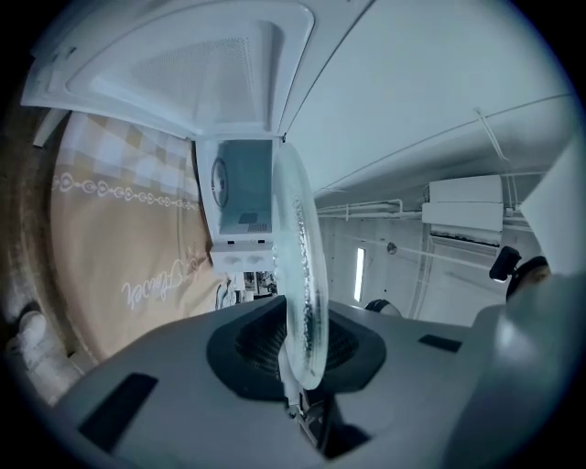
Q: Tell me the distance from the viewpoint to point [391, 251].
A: 192.8 cm.
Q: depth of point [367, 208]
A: 236.7 cm.
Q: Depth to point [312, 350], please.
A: 6.9 cm.
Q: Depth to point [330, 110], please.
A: 66.5 cm.
